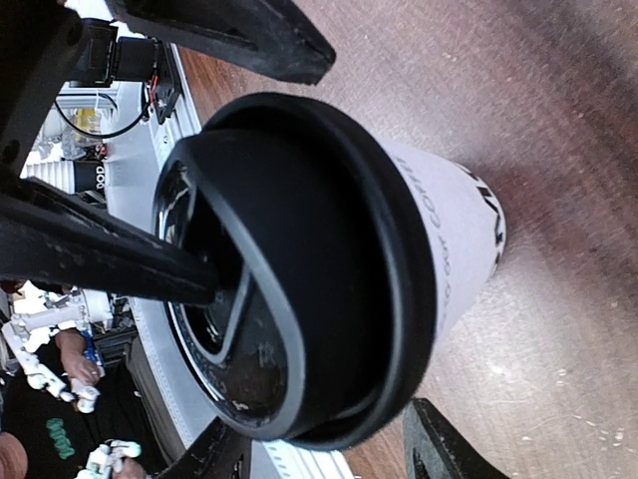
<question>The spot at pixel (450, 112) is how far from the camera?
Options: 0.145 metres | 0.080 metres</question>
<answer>0.145 metres</answer>
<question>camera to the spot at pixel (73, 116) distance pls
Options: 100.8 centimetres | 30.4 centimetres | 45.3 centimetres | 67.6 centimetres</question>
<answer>67.6 centimetres</answer>
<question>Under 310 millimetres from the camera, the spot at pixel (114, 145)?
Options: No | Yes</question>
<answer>No</answer>
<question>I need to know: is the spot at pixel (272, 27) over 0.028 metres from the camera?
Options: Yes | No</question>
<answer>Yes</answer>
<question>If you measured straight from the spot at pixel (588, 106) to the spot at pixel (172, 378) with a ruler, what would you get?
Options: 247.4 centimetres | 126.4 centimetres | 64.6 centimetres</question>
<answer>64.6 centimetres</answer>
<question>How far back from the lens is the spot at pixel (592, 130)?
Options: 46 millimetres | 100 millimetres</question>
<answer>100 millimetres</answer>
